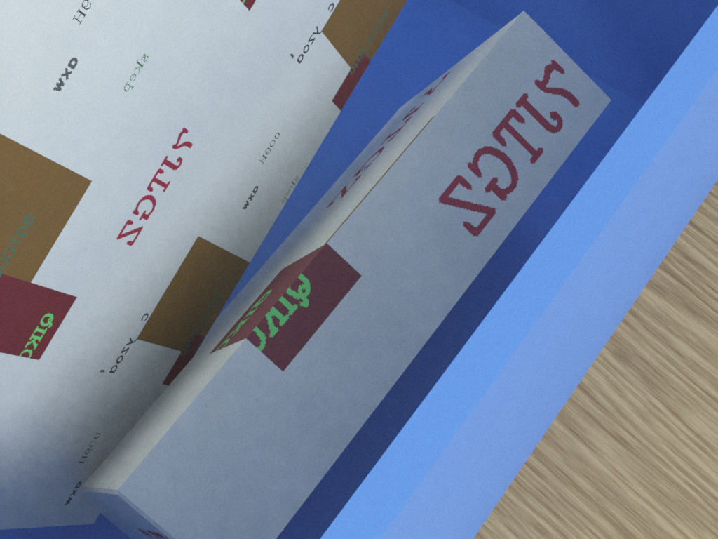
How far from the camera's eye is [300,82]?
0.291 m

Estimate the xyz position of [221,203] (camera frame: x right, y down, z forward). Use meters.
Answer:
(-0.037, -0.018, 0.287)

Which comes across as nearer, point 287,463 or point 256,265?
point 287,463

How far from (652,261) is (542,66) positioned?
7.6 centimetres

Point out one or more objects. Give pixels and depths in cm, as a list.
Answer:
- box (349, 297): 27.0 cm

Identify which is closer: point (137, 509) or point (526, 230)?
point (137, 509)

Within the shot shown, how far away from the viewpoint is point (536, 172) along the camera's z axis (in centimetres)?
29.7

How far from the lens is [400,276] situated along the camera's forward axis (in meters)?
0.276

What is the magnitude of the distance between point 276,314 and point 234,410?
2.5cm

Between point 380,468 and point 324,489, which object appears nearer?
point 380,468

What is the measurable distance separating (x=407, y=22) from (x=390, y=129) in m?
0.088

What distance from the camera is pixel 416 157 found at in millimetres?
284

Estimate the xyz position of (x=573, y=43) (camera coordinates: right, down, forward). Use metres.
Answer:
(0.080, -0.085, 0.404)

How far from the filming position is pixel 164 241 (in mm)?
272

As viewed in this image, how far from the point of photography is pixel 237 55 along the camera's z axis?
0.846 ft

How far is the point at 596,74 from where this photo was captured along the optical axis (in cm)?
40.9

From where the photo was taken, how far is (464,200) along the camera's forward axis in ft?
0.942

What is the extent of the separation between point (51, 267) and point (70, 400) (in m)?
0.049
